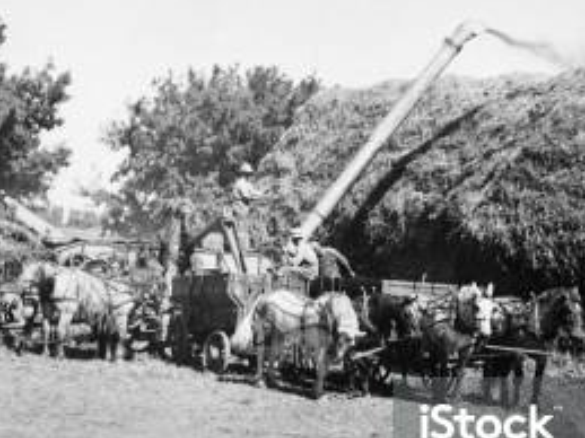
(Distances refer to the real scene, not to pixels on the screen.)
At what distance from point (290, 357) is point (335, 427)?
155 inches

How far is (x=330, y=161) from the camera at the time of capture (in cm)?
2223

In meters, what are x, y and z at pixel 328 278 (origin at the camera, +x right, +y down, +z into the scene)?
(0.59, 0.98, 16.99)

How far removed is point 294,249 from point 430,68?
4677 mm

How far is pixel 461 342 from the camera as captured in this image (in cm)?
1355

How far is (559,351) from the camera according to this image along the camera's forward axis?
553 inches

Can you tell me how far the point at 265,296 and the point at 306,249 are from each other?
7.37 ft

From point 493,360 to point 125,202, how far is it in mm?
46401

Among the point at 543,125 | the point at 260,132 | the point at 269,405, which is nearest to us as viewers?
the point at 269,405

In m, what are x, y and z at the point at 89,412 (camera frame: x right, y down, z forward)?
(-2.24, 2.12, 11.36)

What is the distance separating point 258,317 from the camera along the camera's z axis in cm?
1504

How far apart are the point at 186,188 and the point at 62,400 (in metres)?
39.2

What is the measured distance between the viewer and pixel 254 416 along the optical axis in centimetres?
1207

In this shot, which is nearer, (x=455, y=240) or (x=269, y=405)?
(x=269, y=405)

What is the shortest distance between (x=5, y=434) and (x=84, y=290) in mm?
6808

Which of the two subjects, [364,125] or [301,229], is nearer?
[301,229]

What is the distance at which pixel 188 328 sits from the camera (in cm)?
1708

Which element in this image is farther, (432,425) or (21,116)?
(21,116)

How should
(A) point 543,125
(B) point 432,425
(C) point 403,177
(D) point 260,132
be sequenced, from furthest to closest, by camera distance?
(D) point 260,132 → (C) point 403,177 → (A) point 543,125 → (B) point 432,425

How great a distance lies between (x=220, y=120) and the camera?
52.7 m

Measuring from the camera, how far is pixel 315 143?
2300cm

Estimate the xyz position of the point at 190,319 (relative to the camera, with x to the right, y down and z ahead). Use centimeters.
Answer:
(-166, 164, 1698)

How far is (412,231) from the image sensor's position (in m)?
18.1
